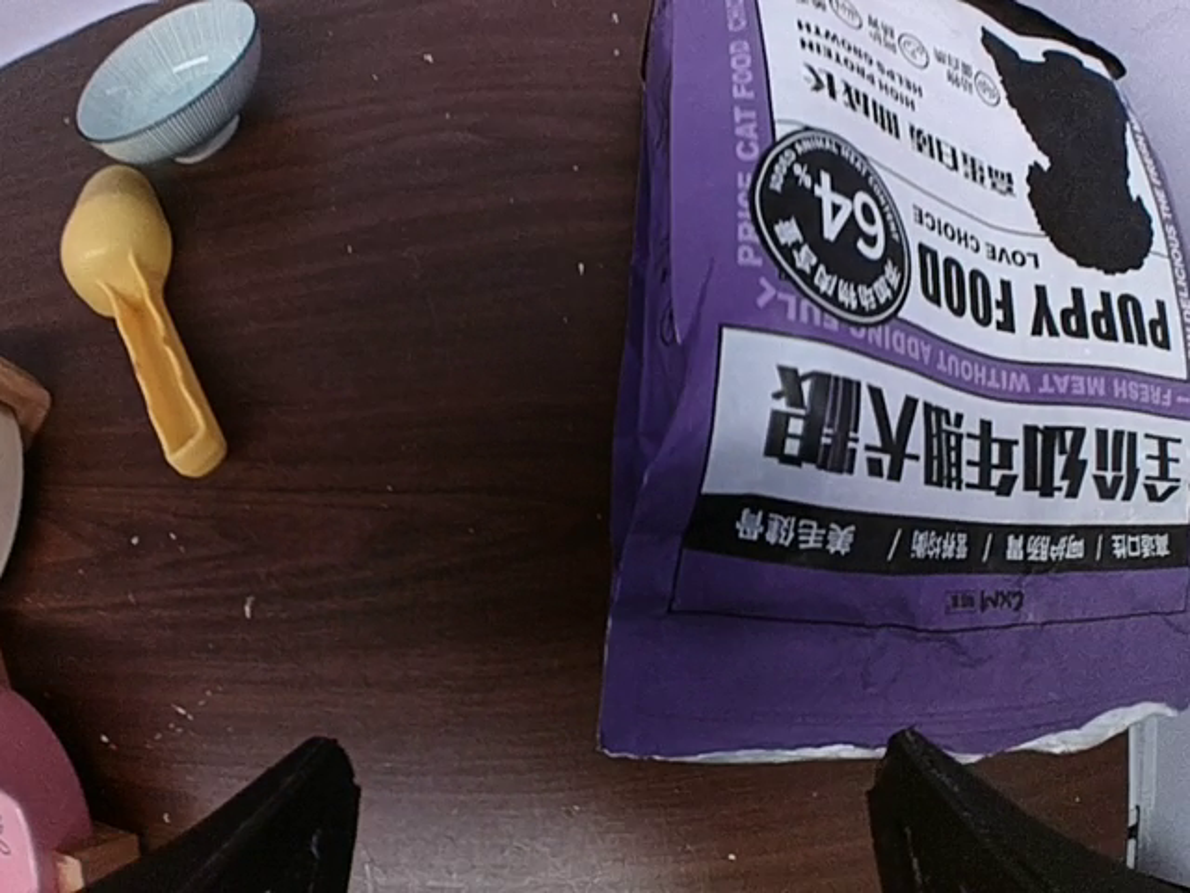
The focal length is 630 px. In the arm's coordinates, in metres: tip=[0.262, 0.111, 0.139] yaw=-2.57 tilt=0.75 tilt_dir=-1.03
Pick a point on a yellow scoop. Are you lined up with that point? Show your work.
Yellow scoop: at (118, 242)
Going straight down, the gripper lands at: (606, 728)
Gap right in the picture: about -0.225 m
Gap up in the picture: about 0.185 m
Picture right, in the arm's axes = (cos(yaw), sin(yaw)) = (cos(-2.57), sin(-2.57)) = (-0.841, -0.541)
Picture up, in the arm's axes = (-sin(yaw), cos(yaw)) = (0.541, -0.841)
Move = gap right * picture right + gap up * picture up = -0.225 * (-0.841, -0.541) + 0.185 * (0.541, -0.841) = (0.289, -0.034) m
New position = tip + move = (0.262, 0.111) + (0.289, -0.034) = (0.551, 0.077) m
Distance to move = sqrt(0.289^2 + (-0.034)^2) = 0.291 m
Lined up (within 0.02 m)? 0.291 >= 0.02, so no
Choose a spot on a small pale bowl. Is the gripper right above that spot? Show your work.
Small pale bowl: at (168, 97)
Going straight down, the gripper lands at: (606, 728)
Gap right in the picture: about -0.243 m
Gap up in the picture: about 0.294 m
Picture right, in the arm's axes = (cos(yaw), sin(yaw)) = (cos(-2.57), sin(-2.57)) = (-0.841, -0.541)
Picture up, in the arm's axes = (-sin(yaw), cos(yaw)) = (0.541, -0.841)
Move = gap right * picture right + gap up * picture up = -0.243 * (-0.841, -0.541) + 0.294 * (0.541, -0.841) = (0.363, -0.116) m
New position = tip + move = (0.262, 0.111) + (0.363, -0.116) = (0.625, -0.005) m
Distance to move = sqrt(0.363^2 + (-0.116)^2) = 0.381 m
Lined up (within 0.02 m)? 0.381 >= 0.02, so no
